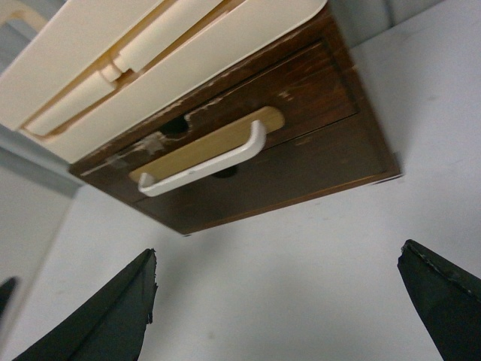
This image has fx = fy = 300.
(1) distance left right from fingers to the white curved bar at (244, 152), in millimeters?
Solution: 5 left
(2) How far forward is the white curved bar at (244, 152), measured from the fingertips along where the gripper points, in millimeters? Number only.
Solution: 175
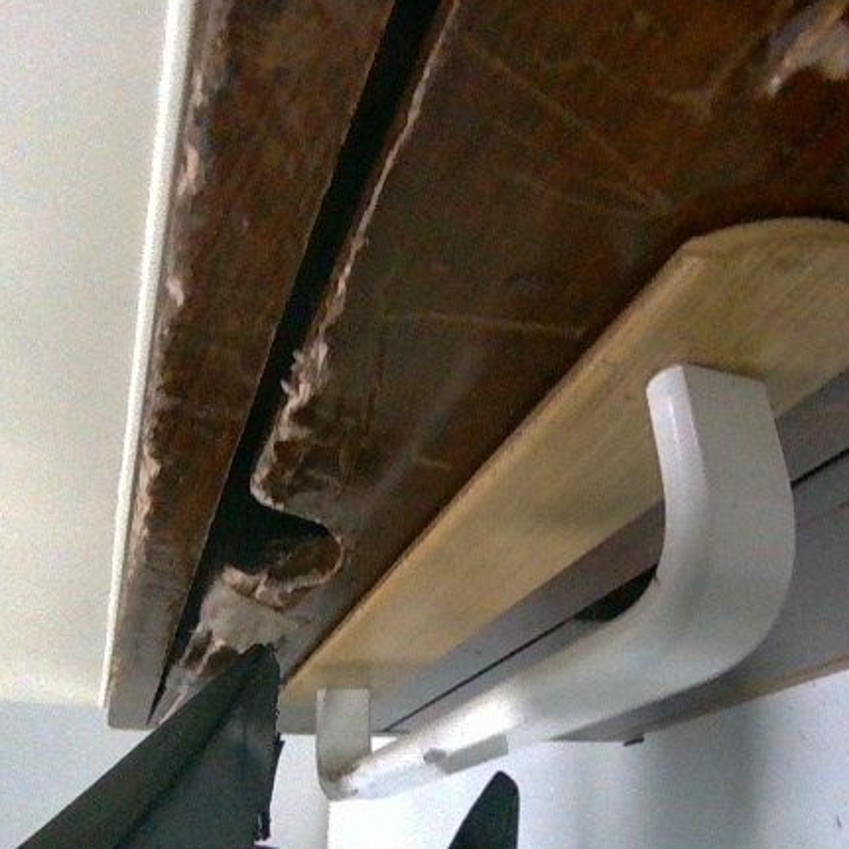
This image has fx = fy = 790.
(3) distance left right from fingers to the white curved bar at (712, 601), in millimeters?
Solution: 13 right
